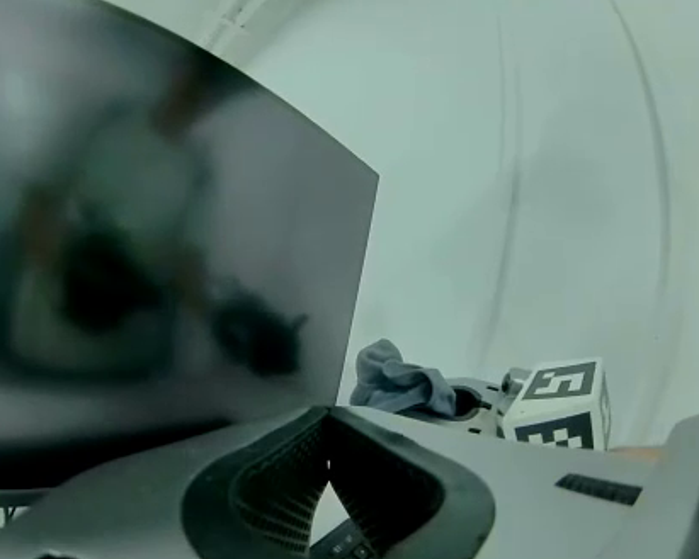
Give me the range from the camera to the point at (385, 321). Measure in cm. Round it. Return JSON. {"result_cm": 60}
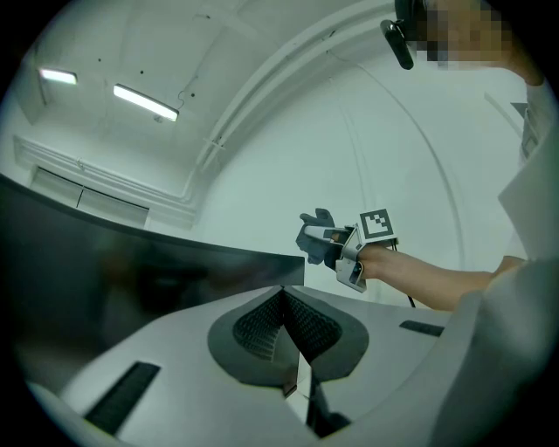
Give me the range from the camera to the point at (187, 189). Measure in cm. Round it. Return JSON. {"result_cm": 225}
